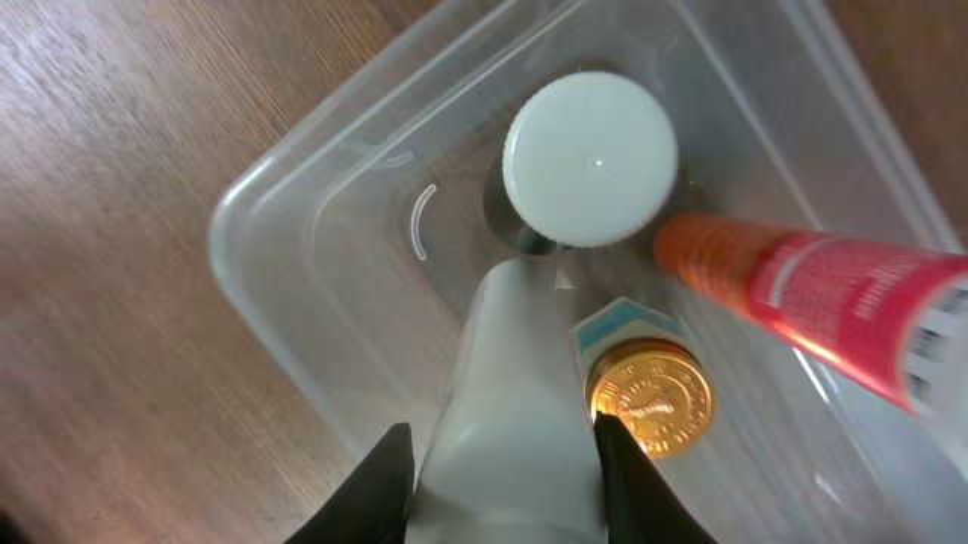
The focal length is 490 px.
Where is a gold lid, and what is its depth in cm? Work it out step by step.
Pixel: (646, 387)
Opposite edges: (601, 357), (705, 429)
Span in the image = √((705 − 601)² + (429 − 357)²) = 126 px
True span ≈ 4.0 cm
Depth = focal length × true span / span in the image = 490 × 4.0 / 126 = 15.6 cm
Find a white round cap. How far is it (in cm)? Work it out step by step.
Pixel: (590, 145)
Opposite edges: (502, 159), (676, 159)
Span in the image = 676 − 502 = 174 px
True span ≈ 3.0 cm
Depth = focal length × true span / span in the image = 490 × 3.0 / 174 = 8.4 cm
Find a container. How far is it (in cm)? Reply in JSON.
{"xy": [357, 250], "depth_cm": 21.0}
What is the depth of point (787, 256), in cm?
11.4
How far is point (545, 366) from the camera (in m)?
0.10
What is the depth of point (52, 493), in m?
0.25
